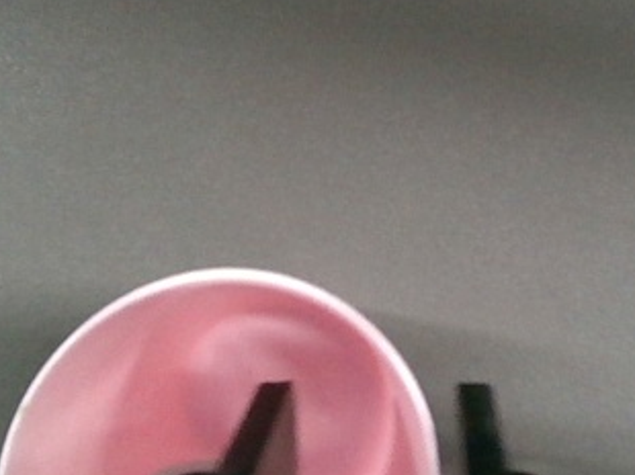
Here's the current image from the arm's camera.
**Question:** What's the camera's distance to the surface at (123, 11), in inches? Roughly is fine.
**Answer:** Approximately 9 inches.

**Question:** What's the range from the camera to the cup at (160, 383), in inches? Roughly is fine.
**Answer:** Around 7 inches.

